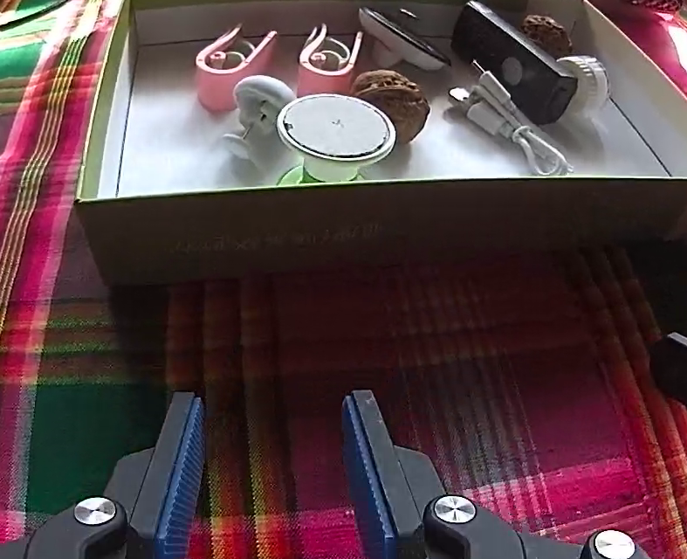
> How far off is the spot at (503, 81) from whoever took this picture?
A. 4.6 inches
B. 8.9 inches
B
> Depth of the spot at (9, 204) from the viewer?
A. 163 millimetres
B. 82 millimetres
A
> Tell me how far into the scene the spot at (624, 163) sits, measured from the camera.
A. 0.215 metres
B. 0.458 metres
A
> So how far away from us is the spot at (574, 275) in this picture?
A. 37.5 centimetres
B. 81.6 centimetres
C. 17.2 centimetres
C
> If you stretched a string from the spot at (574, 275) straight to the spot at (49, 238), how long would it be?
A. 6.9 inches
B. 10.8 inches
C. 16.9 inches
A
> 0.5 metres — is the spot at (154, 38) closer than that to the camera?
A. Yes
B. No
A
